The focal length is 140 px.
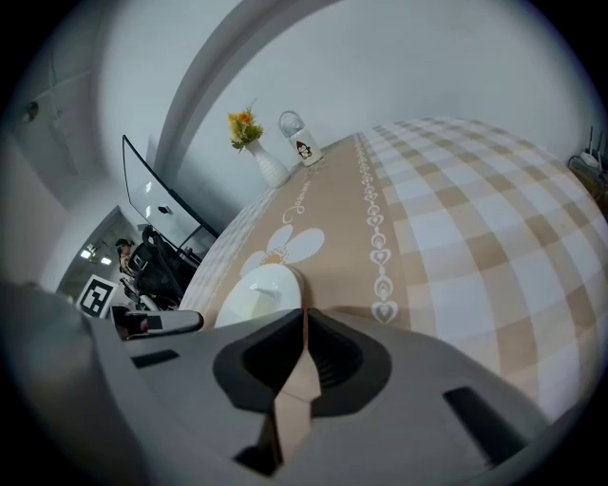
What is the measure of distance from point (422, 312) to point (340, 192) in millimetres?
226

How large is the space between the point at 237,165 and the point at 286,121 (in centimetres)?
54.6

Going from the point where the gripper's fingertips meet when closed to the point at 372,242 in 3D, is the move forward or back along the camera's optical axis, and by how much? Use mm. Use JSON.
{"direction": "forward", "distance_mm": 39}

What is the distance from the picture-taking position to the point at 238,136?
16.72 inches

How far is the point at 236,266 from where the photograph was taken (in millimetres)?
289

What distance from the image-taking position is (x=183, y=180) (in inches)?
40.22

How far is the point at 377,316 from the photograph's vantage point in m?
0.096

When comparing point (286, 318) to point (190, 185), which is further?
point (190, 185)

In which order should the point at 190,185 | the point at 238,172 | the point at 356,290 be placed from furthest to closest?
1. the point at 190,185
2. the point at 238,172
3. the point at 356,290

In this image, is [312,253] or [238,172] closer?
[312,253]

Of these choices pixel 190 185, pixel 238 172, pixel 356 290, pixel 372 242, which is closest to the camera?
pixel 356 290

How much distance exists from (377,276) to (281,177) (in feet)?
1.789

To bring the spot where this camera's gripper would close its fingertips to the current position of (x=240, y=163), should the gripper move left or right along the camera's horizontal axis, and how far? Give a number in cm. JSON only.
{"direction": "left", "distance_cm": 42.1}

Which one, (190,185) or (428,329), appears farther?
(190,185)

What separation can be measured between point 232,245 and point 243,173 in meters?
0.679

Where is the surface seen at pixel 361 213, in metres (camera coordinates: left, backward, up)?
(-0.074, -0.187, 0.036)

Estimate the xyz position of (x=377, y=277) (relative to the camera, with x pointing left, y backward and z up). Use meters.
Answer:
(-0.063, -0.118, -0.034)

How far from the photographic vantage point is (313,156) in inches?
19.87

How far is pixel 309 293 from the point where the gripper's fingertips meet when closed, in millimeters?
42

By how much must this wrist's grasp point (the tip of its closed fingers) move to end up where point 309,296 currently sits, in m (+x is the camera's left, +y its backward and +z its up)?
(-0.009, -0.038, -0.008)

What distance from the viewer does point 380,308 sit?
99 mm

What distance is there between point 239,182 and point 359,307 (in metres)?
1.075

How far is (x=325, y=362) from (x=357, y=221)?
0.157 meters

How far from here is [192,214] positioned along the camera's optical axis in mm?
812

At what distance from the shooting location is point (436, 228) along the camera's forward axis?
0.109m

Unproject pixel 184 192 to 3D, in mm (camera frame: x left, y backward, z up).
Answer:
(1228, -1133, 473)

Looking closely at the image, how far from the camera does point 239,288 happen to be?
182mm
